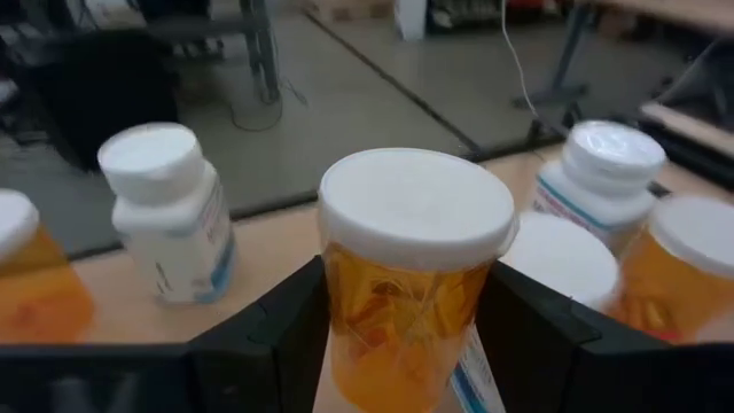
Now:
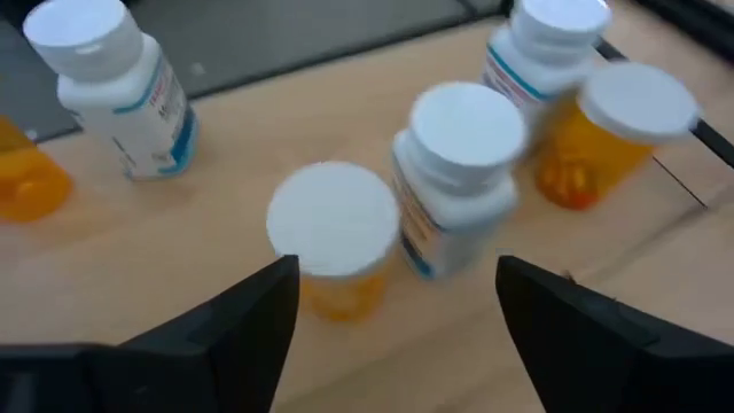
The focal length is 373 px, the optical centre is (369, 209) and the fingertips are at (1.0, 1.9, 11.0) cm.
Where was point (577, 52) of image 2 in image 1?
[638, 186]
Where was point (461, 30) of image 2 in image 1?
[490, 164]
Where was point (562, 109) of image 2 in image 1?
[628, 241]
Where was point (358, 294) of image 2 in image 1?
out of view
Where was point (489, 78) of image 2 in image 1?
[542, 209]
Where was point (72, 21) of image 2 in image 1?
[145, 149]
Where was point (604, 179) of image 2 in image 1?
[686, 317]
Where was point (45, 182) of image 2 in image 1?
[69, 306]
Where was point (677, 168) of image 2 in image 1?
out of view
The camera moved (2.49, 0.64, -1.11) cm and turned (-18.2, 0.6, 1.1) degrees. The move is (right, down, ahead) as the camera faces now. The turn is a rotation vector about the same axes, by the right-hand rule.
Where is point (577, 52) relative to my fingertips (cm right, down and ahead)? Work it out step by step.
In image 1: (638, 186)
Lens distortion: small
Without the rotation = (638, 186) rotated by (18.2, -0.6, -1.1) degrees = (651, 55)
Shift in x = 651 − 577 = 74 px
Pixels from centre = 651 − 369 = 282 px
Depth = (focal length × move right − pixels from centre × move ahead) ÷ shift = (373 × 2.49 − 282 × (-1.11)) ÷ 74 = (928.77 − (-313.02)) ÷ 74 = 1241.79 ÷ 74 = 16.8 cm
Right of the camera ≈ 9.5 cm
Down from the camera ≈ -7.2 cm
Offset = (right, down, depth) − fingertips = (9.5, -7.2, 16.8) − (1.0, 1.9, 11.0) = (8.5, -9.1, 5.8) cm
Would closing now pinch that exact spot? no
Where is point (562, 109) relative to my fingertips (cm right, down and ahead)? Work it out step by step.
In image 1: (628, 241)
Lens distortion: small
Without the rotation = (628, 241) rotated by (18.2, -0.6, -1.1) degrees = (628, 116)
Shift in x = 628 − 562 = 66 px
Pixels from centre = 628 − 369 = 259 px
Depth = (focal length × move right − pixels from centre × move ahead) ÷ shift = (373 × 2.49 − 259 × (-1.11)) ÷ 66 = (928.77 − (-287.49)) ÷ 66 = 1216.26 ÷ 66 = 18.4 cm
Right of the camera = (x − centre x) × depth ÷ focal length = (562 − 369) × 18.4 ÷ 373 = 9.5 cm
Down from the camera = (y − centre y) × depth ÷ focal length = (109 − 209) × 18.4 ÷ 373 = -4.9 cm
Offset = (right, down, depth) − fingertips = (9.5, -4.9, 18.4) − (1.0, 1.9, 11.0) = (8.5, -6.8, 7.4) cm
Would closing now pinch that exact spot? no
